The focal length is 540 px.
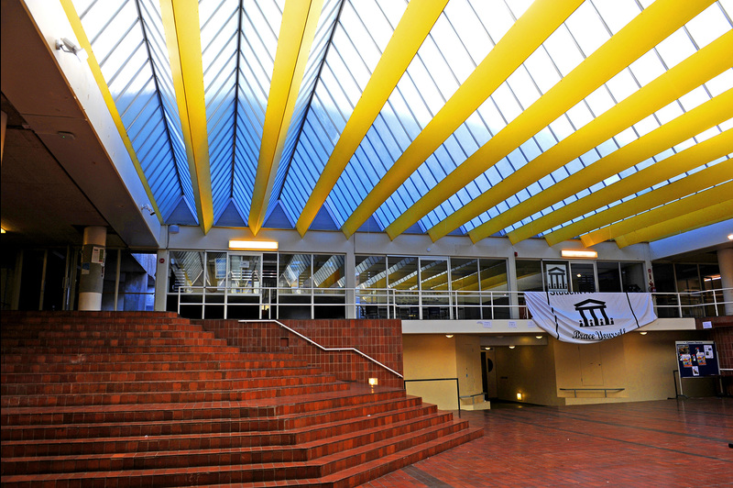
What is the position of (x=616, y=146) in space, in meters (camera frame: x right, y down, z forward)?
(6.57, -2.57, 14.12)

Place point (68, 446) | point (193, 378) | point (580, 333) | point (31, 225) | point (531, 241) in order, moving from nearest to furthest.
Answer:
point (68, 446) < point (193, 378) < point (31, 225) < point (580, 333) < point (531, 241)

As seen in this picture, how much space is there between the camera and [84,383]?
8.84m

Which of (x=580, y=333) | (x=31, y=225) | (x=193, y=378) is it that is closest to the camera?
(x=193, y=378)

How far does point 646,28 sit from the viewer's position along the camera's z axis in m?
7.76

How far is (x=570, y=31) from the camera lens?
9.84m

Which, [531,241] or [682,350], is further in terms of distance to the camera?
[531,241]

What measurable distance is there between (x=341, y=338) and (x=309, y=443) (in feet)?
24.4

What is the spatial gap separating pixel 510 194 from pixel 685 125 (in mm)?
4714

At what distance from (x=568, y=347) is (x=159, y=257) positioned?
15.2 meters

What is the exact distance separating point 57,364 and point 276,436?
4.74 m

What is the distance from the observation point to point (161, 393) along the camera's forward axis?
8867mm

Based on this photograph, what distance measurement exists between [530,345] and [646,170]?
9.65 metres

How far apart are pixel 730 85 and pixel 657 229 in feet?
33.1

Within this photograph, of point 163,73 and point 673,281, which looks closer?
point 163,73

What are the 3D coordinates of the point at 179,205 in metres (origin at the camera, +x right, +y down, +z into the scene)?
(-7.09, -1.47, 20.31)

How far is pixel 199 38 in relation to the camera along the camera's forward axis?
7.57 m

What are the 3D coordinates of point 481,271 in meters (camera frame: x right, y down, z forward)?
(4.59, 1.08, 21.42)

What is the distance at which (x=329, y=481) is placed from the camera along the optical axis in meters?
6.84

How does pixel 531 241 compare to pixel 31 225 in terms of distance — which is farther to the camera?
pixel 531 241

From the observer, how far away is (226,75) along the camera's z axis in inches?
459

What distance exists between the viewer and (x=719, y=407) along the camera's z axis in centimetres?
1616

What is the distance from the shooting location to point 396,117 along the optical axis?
1339cm
